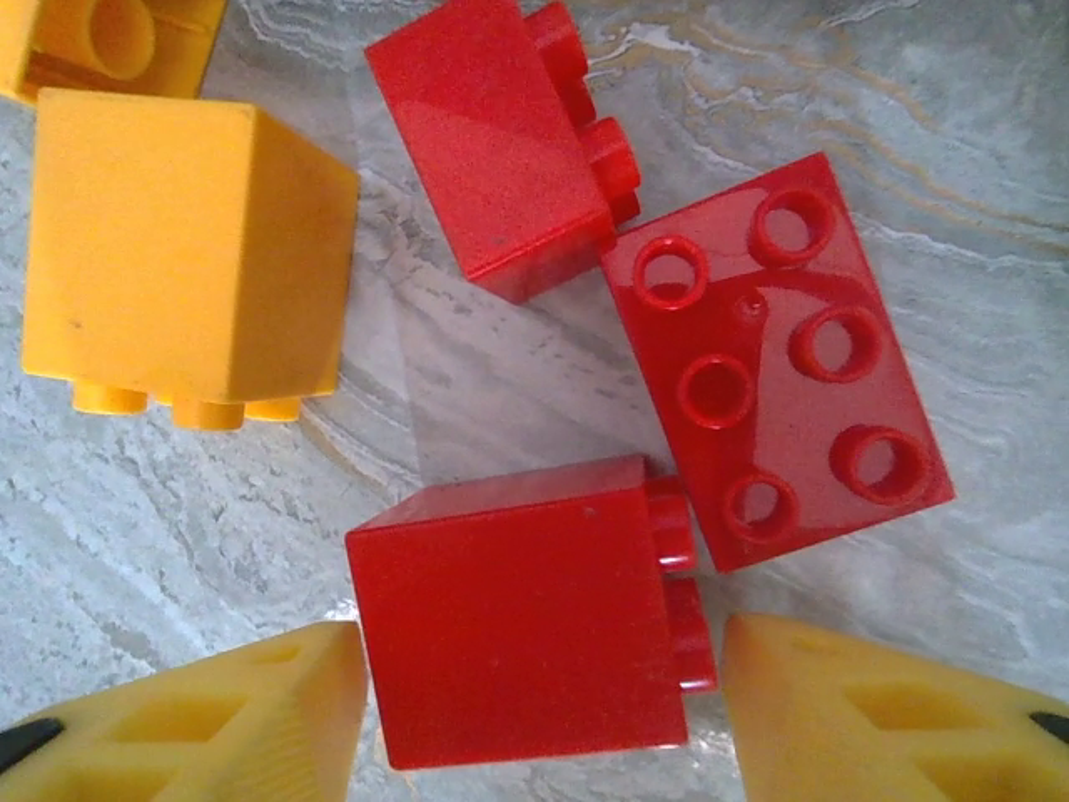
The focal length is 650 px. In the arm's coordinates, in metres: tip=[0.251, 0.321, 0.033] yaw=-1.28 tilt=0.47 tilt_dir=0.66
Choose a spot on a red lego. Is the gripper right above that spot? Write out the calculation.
Red lego: pixel (526, 610)
Going straight down, the gripper lands at: (544, 648)
Offset right in the picture ≈ 0.001 m
Offset up in the picture ≈ 0.010 m
Picture right, in the arm's axes = (cos(yaw), sin(yaw)) = (cos(-1.28), sin(-1.28)) = (0.287, -0.958)
Picture up, in the arm's axes = (-sin(yaw), cos(yaw)) = (0.958, 0.287)
Move = offset right × picture right + offset up × picture up = 0.001 × (0.287, -0.958) + 0.010 × (0.958, 0.287) = (0.010, 0.002) m
Goal = tip + move = (0.251, 0.321) + (0.010, 0.002) = (0.261, 0.323) m
Length of the move = √(0.010² + 0.002²) = 0.010 m
Lined up (within 0.02 m)? 0.010 < 0.02, so yes
